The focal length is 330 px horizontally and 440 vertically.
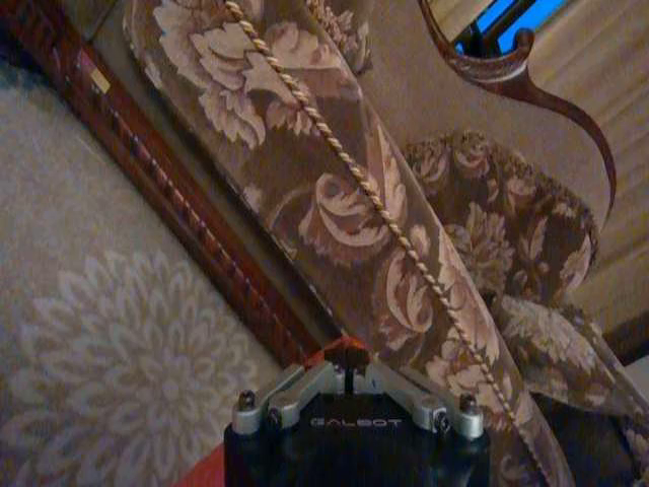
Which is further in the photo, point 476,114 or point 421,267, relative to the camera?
point 476,114

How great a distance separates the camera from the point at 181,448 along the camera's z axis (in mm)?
571

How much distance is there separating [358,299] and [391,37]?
93.3cm

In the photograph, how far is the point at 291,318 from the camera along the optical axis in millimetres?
714

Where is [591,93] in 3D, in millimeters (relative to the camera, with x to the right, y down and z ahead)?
(1463, -638, 1827)

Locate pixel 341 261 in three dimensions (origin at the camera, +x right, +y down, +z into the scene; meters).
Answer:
(0.020, 0.018, 0.554)

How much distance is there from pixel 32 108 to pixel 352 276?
62.8cm

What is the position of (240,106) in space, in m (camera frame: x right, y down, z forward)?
(-0.128, -0.152, 0.476)

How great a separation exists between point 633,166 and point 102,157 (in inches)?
104.14

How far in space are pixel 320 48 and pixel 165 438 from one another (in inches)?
21.47

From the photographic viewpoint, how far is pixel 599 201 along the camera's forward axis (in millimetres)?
1505

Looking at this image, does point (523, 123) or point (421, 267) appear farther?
point (523, 123)

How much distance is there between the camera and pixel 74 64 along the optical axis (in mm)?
547

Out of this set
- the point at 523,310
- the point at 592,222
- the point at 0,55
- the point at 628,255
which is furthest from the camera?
the point at 628,255

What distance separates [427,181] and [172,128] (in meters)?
0.826

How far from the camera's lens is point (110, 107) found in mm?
569

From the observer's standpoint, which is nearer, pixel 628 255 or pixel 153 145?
pixel 153 145

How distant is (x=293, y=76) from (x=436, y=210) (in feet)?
2.603

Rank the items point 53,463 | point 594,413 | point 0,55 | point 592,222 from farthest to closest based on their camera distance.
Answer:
point 592,222 → point 594,413 → point 0,55 → point 53,463

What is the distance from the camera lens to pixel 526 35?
1.338m

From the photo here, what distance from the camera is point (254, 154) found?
19.60 inches

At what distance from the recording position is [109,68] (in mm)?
555

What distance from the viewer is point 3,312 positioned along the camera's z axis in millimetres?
449
